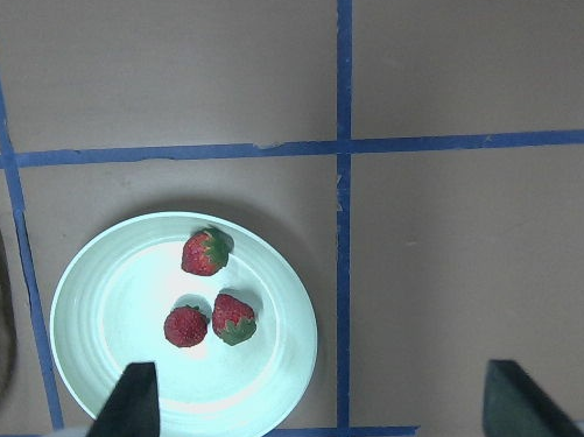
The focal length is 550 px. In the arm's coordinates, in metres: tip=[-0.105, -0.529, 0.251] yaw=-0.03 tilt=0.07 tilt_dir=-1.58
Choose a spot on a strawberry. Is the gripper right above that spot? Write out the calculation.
Strawberry: pixel (233, 318)
Spot straight below the gripper: (303, 203)
Gap right in the picture ≈ -0.051 m
Gap up in the picture ≈ -0.076 m
Picture right, in the arm's axes = (cos(yaw), sin(yaw)) = (cos(-0.03), sin(-0.03)) = (1.000, -0.030)
Picture up, in the arm's axes = (-sin(yaw), cos(yaw)) = (0.030, 1.000)
Move = gap right × picture right + gap up × picture up = -0.051 × (1.000, -0.030) + (-0.076) × (0.030, 1.000) = (-0.053, -0.074) m
Target = tip + move = (-0.105, -0.529) + (-0.053, -0.074) = (-0.158, -0.603) m
Length of the move = √((-0.053)² + (-0.074)²) = 0.091 m
Lined up (within 0.02 m)? 0.091 ≥ 0.02, so no
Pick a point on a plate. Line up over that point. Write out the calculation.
Plate: pixel (223, 394)
Spot straight below the gripper: (303, 203)
Gap right in the picture ≈ -0.065 m
Gap up in the picture ≈ -0.154 m
Picture right, in the arm's axes = (cos(yaw), sin(yaw)) = (cos(-0.03), sin(-0.03)) = (1.000, -0.030)
Picture up, in the arm's axes = (-sin(yaw), cos(yaw)) = (0.030, 1.000)
Move = gap right × picture right + gap up × picture up = -0.065 × (1.000, -0.030) + (-0.154) × (0.030, 1.000) = (-0.070, -0.152) m
Target = tip + move = (-0.105, -0.529) + (-0.070, -0.152) = (-0.175, -0.681) m
Length of the move = √((-0.070)² + (-0.152)²) = 0.167 m
Lined up before the move (within 0.02 m)? 0.167 ≥ 0.02, so no
